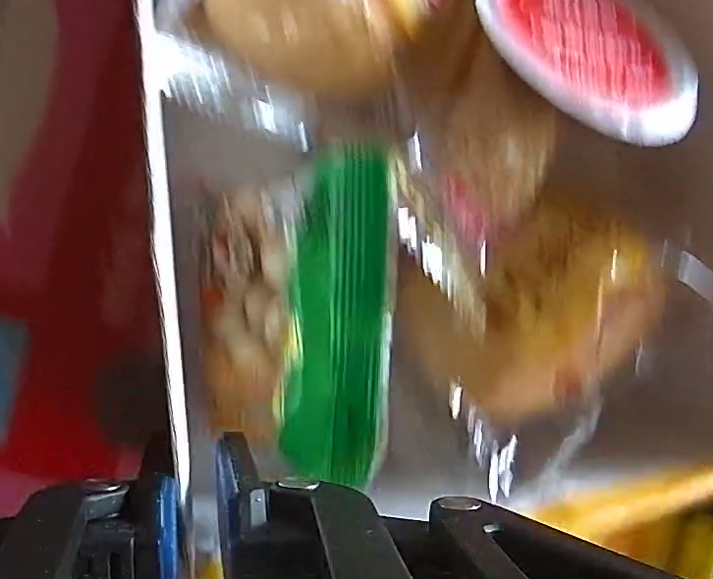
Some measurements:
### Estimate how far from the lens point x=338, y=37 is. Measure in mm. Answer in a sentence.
Point x=338, y=37 has a depth from the camera of 154 millimeters.

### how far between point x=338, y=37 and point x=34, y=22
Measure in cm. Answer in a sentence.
The segment joining point x=338, y=37 and point x=34, y=22 has a length of 9.5 centimeters.

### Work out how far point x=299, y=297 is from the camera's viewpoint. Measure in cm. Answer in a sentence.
Relative to the camera, point x=299, y=297 sits at a depth of 14.5 centimeters.

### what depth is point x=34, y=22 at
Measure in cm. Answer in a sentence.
The z-distance from the camera to point x=34, y=22 is 18.5 centimeters.

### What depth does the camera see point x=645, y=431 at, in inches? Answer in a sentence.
The depth of point x=645, y=431 is 7.9 inches.

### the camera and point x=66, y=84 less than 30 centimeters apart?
Yes

